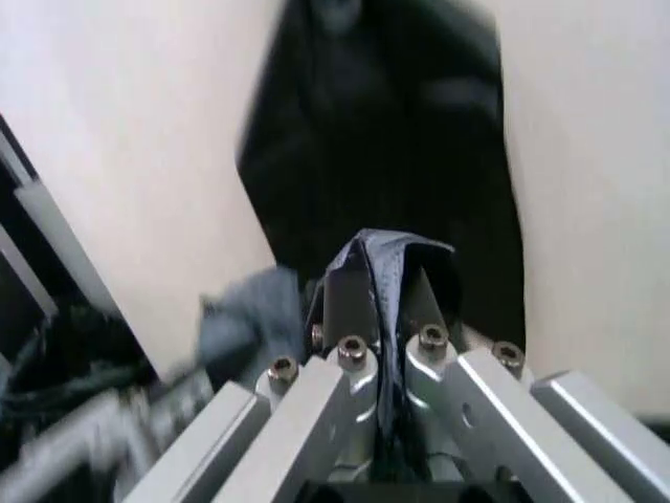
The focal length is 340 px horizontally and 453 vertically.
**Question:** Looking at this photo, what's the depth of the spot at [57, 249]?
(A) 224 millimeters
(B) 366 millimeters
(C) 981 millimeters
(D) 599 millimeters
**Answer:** C

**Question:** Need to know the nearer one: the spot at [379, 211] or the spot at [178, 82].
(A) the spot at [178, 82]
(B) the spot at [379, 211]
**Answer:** B

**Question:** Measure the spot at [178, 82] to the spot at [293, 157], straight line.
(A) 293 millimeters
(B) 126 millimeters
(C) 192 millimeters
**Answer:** C

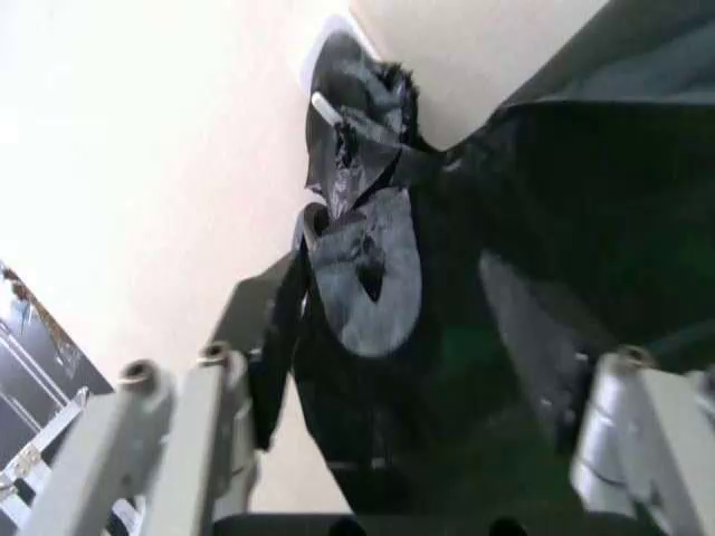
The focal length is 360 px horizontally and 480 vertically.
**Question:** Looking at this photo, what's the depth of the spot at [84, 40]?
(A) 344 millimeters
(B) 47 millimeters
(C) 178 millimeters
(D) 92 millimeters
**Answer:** A

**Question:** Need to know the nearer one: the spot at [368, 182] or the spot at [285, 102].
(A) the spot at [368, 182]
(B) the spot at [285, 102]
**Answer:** A

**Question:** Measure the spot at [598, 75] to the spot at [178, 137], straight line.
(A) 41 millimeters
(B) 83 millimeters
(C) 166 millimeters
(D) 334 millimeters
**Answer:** D

